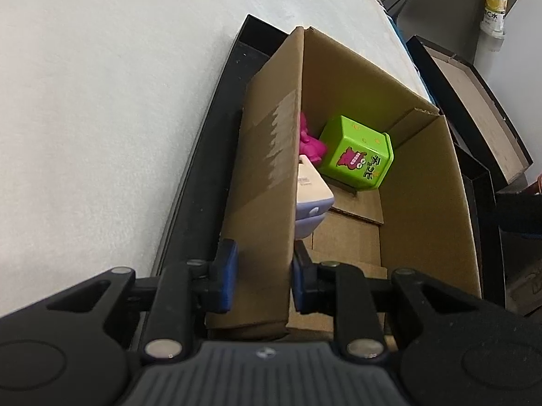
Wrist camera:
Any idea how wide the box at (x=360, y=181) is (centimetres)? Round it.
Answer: 6 cm
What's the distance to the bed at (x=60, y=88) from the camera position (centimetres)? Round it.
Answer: 22 cm
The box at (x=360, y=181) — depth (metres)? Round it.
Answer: 0.28 m
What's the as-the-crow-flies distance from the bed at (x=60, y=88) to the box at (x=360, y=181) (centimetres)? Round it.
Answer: 25 cm
